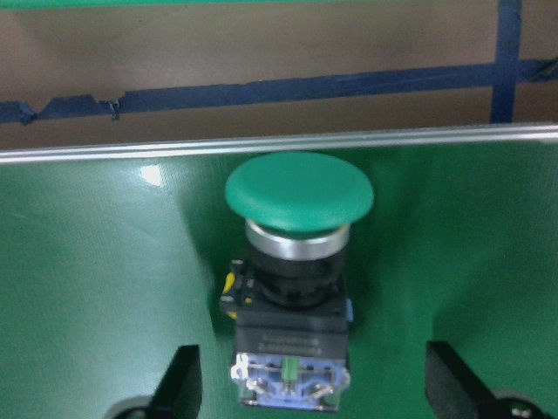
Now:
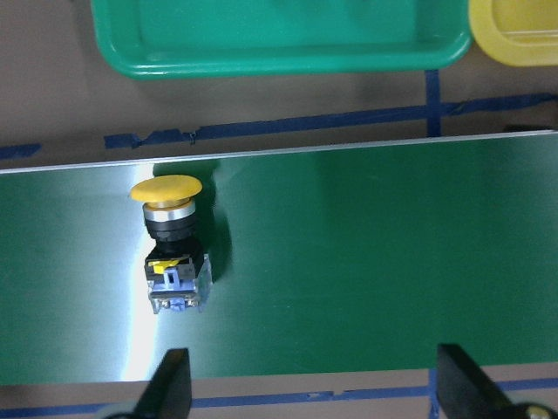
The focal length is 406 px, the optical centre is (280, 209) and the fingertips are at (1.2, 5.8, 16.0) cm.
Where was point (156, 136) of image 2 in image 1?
[57, 106]
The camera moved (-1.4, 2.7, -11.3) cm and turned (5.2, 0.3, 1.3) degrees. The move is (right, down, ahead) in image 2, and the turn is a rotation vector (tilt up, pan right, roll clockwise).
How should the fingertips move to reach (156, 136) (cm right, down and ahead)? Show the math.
In image 1: (57, 106)
Lens distortion: small
Corrected for the turn = (57, 106) rotated by (-5.2, -0.3, -1.3) degrees = (56, 149)
Shift in x = 56 - 156 = -100 px
Pixels from centre = 56 - 280 = -224 px
Depth = (focal length * move right - pixels from centre * move ahead) / shift = (406 * (-1.4) - (-224) * (-11.3)) / (-100) = (-568.4 - 2531.2) / (-100) = -3099.6 / (-100) = 31.0 cm
Right of the camera = (x - centre x) * depth / focal length = (156 - 280) * 31.0 / 406 = -9.5 cm
Down from the camera = (y - centre y) * depth / focal length = (136 - 209) * 31.0 / 406 = -5.6 cm
From the fingertips = (right, down, depth) - fingertips = (-9.5, -5.6, 31.0) - (1.2, 5.8, 16.0) = (-10.7, -11.4, 15.0) cm
Between the fingers? no
